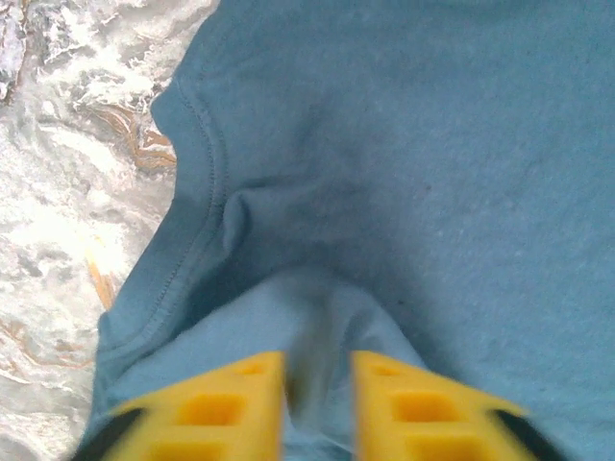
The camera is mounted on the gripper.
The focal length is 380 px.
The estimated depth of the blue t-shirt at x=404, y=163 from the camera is one hundred seventy-seven millimetres.
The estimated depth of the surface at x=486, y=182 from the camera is one hundred seventy-six millimetres.
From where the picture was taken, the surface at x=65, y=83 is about one hundred eighty-one millimetres away.
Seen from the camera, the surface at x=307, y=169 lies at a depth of one hundred eighty-two millimetres.
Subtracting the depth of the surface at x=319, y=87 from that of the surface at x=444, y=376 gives thirty millimetres.
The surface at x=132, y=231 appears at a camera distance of one hundred ninety-seven millimetres.
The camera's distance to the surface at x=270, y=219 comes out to one hundred eighty-nine millimetres.
